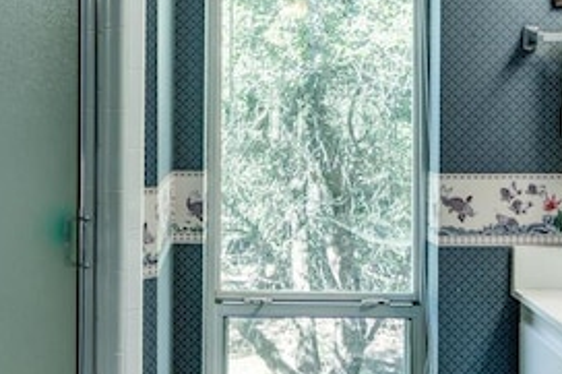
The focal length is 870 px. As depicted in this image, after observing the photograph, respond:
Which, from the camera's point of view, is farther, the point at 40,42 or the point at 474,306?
the point at 474,306

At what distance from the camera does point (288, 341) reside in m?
2.53

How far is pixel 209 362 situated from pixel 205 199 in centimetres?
47

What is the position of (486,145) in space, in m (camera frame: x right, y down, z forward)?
(0.55, -0.11, 2.39)

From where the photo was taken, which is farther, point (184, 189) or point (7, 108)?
point (184, 189)

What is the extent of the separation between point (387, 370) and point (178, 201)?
0.77 meters

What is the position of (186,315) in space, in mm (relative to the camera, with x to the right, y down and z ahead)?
(-257, 344, 2387)

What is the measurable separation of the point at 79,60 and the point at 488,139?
47.1 inches

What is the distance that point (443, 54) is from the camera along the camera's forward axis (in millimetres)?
2349

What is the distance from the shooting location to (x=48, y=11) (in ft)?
5.25

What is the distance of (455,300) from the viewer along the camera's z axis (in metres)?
2.42

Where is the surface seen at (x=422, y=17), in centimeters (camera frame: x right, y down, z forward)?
(39, -47, 243)

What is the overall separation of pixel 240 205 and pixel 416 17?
721 millimetres

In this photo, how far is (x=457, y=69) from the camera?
2360mm

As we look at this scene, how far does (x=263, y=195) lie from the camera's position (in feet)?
8.09

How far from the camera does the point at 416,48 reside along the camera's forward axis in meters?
2.44

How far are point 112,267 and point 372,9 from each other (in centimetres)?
114

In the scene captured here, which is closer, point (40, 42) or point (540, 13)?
point (40, 42)

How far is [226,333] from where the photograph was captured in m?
2.52

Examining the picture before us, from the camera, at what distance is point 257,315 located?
2509mm

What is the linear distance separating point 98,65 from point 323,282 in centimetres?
108
